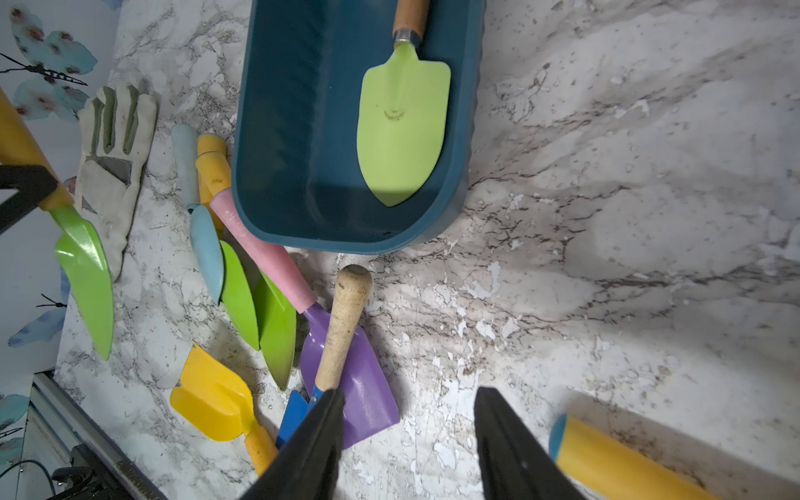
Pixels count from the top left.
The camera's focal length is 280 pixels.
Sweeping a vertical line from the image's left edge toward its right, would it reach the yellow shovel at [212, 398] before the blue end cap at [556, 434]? yes
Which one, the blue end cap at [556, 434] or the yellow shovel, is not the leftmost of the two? the blue end cap
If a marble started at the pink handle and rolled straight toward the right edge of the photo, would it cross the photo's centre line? yes
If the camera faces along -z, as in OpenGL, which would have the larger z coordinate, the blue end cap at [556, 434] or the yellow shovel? the blue end cap
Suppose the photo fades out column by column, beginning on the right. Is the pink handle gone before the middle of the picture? no
